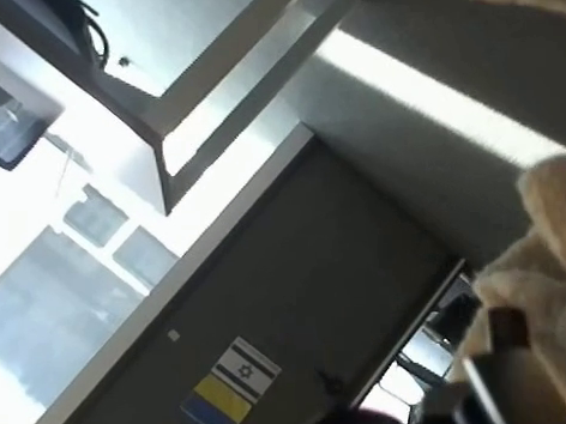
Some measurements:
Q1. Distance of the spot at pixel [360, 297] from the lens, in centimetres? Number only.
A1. 428.1

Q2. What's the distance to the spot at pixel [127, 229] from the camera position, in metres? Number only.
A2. 5.270

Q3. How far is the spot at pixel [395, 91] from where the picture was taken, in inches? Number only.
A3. 136.3

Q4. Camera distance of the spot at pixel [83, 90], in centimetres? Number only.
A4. 209.3

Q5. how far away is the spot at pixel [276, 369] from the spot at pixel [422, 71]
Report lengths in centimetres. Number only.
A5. 167.9

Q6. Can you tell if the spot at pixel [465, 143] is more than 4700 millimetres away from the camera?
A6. no

